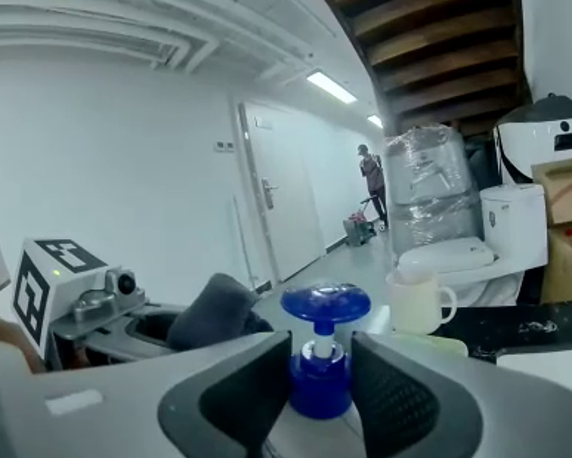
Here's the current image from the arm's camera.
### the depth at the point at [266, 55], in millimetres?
Somewhere near 2024 millimetres.

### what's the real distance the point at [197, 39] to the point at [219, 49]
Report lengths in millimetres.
~421 millimetres

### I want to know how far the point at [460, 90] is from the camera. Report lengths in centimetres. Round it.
134 centimetres or so.

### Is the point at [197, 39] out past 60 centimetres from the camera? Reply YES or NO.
YES

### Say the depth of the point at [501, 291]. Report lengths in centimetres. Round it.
73 centimetres, roughly.

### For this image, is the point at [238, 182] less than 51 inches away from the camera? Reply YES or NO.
NO

